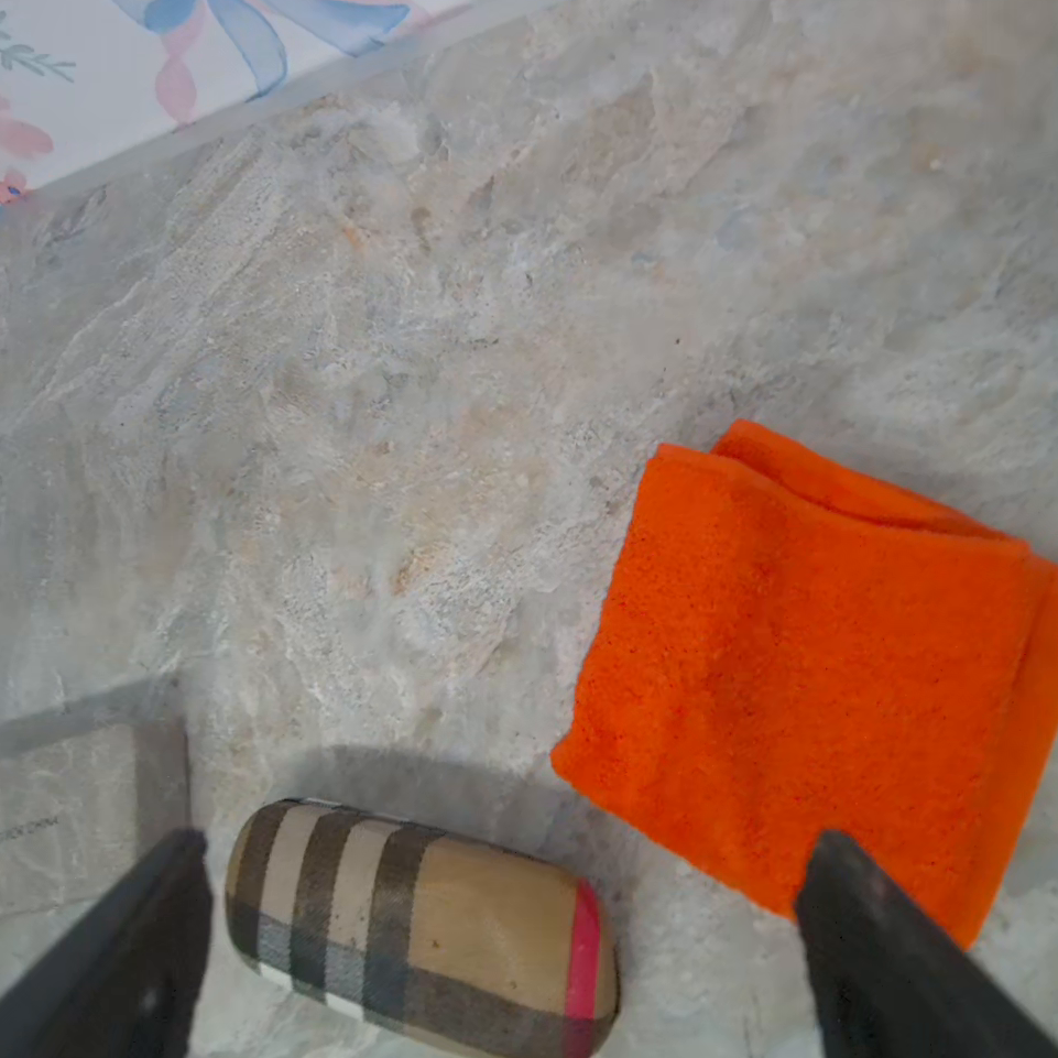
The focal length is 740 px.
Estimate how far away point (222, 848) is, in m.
0.348
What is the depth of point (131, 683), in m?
0.394
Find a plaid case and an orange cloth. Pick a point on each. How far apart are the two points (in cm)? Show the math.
Plaid case: pixel (445, 938), depth ≈ 26.5 cm
Orange cloth: pixel (827, 673), depth ≈ 25.4 cm
Gap across the image ≈ 16.1 cm
Depth gap = 26.5 - 25.4 = 1.1 cm
Total distance = √(gap across the image² + depth gap²) = √(16.1² + 1.1²) = 16.1 cm
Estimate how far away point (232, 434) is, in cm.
41.5
